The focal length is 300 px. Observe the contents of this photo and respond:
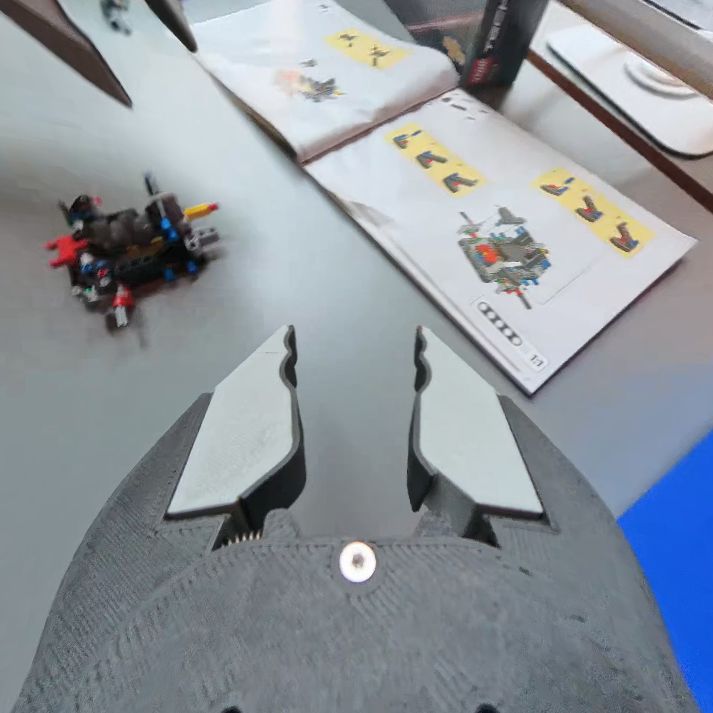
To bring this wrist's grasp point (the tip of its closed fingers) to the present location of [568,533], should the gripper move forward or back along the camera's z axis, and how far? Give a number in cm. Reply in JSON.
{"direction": "back", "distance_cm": 9.5}

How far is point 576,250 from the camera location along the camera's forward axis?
0.23 meters

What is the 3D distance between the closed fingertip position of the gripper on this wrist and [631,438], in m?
0.19

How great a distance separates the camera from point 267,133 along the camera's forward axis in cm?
28.3

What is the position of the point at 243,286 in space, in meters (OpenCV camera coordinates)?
(-0.084, -0.052, 0.222)

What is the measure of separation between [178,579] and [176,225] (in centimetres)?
23.3

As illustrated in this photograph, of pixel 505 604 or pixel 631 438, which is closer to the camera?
pixel 505 604

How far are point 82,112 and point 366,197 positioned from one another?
0.957 feet

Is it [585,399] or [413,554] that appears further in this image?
[585,399]

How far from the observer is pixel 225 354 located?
0.666 ft

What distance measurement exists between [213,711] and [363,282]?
0.706 ft

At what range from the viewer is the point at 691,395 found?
197 millimetres

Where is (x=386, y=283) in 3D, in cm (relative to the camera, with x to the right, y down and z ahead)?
(2.3, -5.5, 22.6)

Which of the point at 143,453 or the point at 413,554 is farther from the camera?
the point at 143,453

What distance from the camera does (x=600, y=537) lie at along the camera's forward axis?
57 millimetres

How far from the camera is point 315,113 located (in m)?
0.27

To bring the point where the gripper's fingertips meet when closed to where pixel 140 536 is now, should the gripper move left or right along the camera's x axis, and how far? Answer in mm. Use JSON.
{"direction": "left", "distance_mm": 40}

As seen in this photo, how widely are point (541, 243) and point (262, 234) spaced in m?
0.22

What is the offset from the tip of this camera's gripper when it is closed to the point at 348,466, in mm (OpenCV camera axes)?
(-4, 80, 26)

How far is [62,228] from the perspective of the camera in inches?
9.35

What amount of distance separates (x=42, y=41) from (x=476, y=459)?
277 mm

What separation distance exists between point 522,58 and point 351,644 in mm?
454

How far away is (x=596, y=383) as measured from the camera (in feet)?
0.65

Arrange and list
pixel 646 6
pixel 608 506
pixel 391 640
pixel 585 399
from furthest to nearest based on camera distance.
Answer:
pixel 646 6, pixel 585 399, pixel 608 506, pixel 391 640

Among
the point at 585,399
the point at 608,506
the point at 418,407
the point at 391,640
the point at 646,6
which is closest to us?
the point at 391,640

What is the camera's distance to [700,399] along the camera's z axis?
196 millimetres

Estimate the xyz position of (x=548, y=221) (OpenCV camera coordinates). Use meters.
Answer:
(0.157, -0.110, 0.244)
